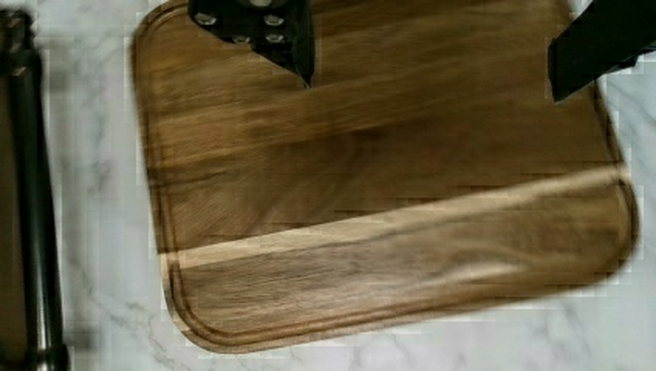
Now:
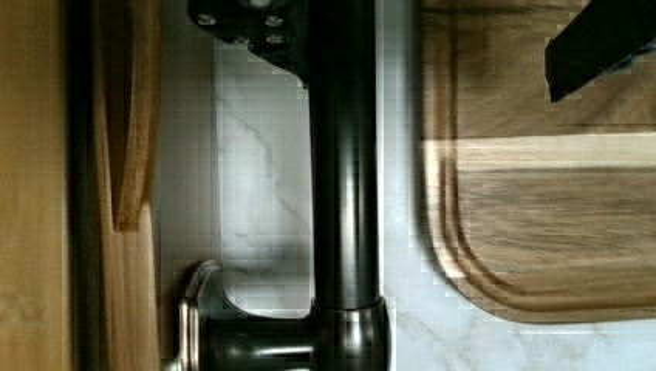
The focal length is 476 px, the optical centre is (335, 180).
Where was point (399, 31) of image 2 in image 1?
[149, 196]
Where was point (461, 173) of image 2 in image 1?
[183, 269]
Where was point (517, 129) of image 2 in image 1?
[211, 239]
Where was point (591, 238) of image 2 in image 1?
[264, 296]
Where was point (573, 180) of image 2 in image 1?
[247, 263]
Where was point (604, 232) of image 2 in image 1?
[271, 291]
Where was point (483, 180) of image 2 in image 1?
[195, 271]
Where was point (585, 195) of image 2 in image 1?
[256, 271]
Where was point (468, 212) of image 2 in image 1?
[189, 291]
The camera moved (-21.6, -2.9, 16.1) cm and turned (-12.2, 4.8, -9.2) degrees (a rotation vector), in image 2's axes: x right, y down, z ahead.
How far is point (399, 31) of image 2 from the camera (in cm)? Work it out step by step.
Match in image 1: (149, 196)
Lens distortion: small
Without the rotation = (149, 196) rotated by (12.2, -4.8, 9.2) degrees = (105, 57)
Shift in x = 105 − 399 = -294 px
Pixels from centre = 105 − 335 = -230 px
Depth = (focal length × move right − pixels from centre × move ahead) / shift = (476 × (-21.6) − (-230) × 16.1) / (-294) = (-10281.6 − (-3703)) / (-294) = -6578.6 / (-294) = 22.4 cm
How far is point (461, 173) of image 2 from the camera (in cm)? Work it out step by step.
Match in image 1: (183, 269)
Lens distortion: small
Without the rotation = (183, 269) rotated by (12.2, -4.8, 9.2) degrees = (135, 139)
Shift in x = 135 − 461 = -326 px
Pixels from centre = 135 − 335 = -200 px
Depth = (focal length × move right − pixels from centre × move ahead) / shift = (476 × (-21.6) − (-200) × 16.1) / (-326) = (-10281.6 − (-3220)) / (-326) = -7061.6 / (-326) = 21.7 cm
